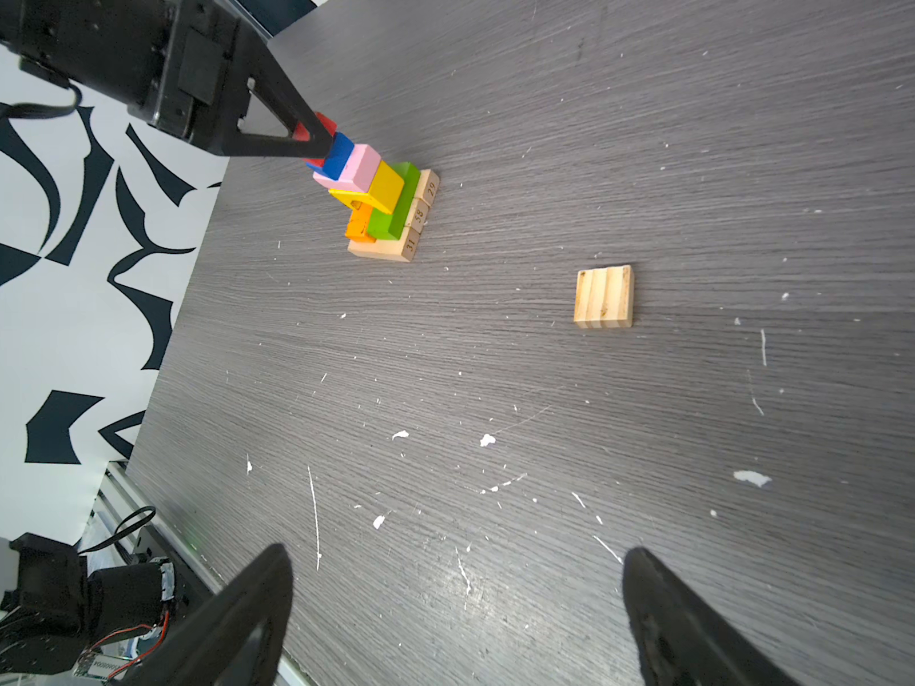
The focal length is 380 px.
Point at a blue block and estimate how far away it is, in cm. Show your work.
Location: (337, 158)
Edge pixels: (320, 173), (351, 141)
Size in the image = sqrt((351 - 320)**2 + (173 - 141)**2) = 45 px
True size ~ 3.1 cm
Depth = focal length * true size / size in the image = 380 * 3.1 / 45 = 26.2 cm
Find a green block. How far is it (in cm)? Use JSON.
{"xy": [386, 224], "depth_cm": 31.2}
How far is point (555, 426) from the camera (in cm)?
22.5
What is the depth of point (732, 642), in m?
0.06
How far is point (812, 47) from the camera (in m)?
0.19
